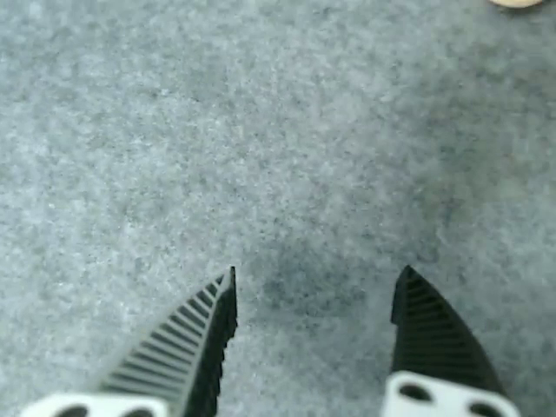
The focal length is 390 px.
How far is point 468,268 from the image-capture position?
0.437 feet

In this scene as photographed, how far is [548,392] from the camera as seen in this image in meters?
0.13

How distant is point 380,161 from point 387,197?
0.042 ft

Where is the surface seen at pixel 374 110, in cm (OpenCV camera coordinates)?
(3.4, -3.3, 13.6)

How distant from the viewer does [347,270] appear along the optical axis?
134 millimetres

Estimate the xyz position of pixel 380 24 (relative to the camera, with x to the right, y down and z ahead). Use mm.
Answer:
(36, -63, 137)

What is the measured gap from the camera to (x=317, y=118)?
13.6cm

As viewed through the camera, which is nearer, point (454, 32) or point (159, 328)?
point (159, 328)

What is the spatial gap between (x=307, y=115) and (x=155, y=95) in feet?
0.17

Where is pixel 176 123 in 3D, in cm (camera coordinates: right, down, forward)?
(-3.5, -2.9, 13.7)

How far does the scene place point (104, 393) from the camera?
0.244 ft

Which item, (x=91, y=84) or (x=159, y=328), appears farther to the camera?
(x=91, y=84)

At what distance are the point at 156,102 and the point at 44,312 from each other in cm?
8.2

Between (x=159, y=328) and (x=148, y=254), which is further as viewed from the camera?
(x=148, y=254)

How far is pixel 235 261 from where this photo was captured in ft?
0.44

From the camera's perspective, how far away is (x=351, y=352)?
0.13m

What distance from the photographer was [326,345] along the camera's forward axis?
5.24 inches

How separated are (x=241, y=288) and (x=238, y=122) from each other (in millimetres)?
57

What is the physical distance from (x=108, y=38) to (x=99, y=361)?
0.11 m

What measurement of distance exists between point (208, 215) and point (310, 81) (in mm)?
58

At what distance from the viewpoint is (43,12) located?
0.459 ft
